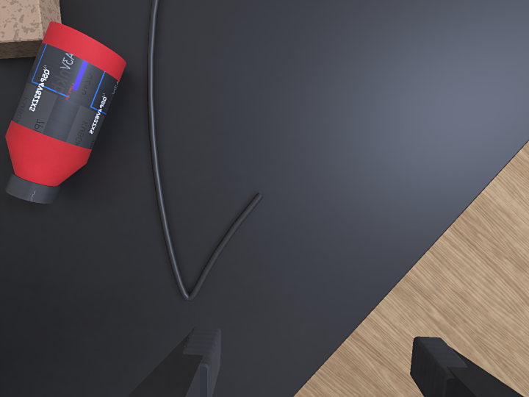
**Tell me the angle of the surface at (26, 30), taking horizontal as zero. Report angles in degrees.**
0°

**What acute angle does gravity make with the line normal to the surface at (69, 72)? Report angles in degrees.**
21°

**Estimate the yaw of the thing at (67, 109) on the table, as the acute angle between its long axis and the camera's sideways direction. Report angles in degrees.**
67°

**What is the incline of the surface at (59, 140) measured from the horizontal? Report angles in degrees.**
41°

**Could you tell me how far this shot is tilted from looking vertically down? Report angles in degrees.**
4°

